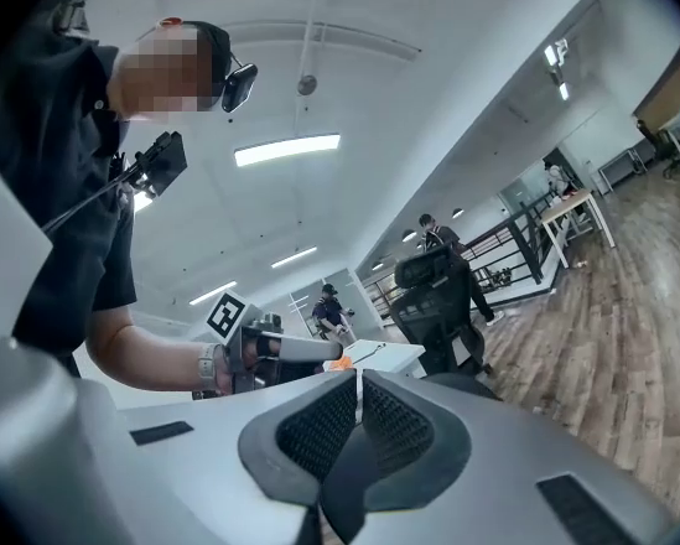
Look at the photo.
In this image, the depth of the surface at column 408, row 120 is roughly 2.28 meters.
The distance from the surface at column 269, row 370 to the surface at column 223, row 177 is 3.20 meters.
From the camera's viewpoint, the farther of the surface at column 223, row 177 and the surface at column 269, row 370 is the surface at column 223, row 177.
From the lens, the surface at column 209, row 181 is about 2.38 meters away.
